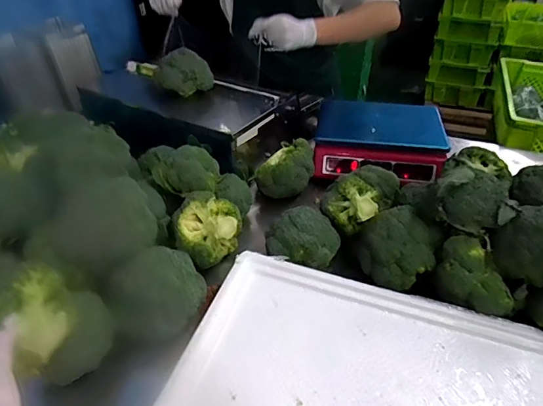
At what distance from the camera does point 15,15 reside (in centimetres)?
125.2

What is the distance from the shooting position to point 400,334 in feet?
1.96

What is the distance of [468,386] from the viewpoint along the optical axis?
1.765 feet

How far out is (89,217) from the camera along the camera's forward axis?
0.59 metres

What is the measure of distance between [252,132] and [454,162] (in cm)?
41.4

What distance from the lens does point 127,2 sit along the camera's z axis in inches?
55.09

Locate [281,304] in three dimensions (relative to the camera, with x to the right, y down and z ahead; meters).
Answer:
(0.014, 0.152, 0.620)

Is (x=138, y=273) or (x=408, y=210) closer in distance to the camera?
(x=138, y=273)

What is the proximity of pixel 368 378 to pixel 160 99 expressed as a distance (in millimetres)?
827

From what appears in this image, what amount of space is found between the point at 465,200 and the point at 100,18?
4.285 ft

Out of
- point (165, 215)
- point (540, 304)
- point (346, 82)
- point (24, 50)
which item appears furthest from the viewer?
point (346, 82)

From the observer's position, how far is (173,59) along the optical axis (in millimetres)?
926

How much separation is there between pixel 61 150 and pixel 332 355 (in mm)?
517

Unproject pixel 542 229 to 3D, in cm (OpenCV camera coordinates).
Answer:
(36.7, 3.6, 56.2)

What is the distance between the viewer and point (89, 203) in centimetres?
59.4

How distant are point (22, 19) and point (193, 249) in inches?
41.65

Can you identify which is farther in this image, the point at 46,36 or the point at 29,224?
the point at 46,36

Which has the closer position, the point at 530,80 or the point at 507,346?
the point at 507,346

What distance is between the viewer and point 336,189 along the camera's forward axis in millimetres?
739

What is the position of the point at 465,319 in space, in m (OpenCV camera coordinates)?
(0.283, 0.170, 0.601)

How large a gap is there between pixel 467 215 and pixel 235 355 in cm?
39.6

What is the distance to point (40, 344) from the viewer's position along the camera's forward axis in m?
0.42

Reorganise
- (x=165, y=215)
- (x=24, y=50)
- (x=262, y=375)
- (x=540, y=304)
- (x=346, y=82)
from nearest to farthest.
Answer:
1. (x=262, y=375)
2. (x=540, y=304)
3. (x=165, y=215)
4. (x=24, y=50)
5. (x=346, y=82)
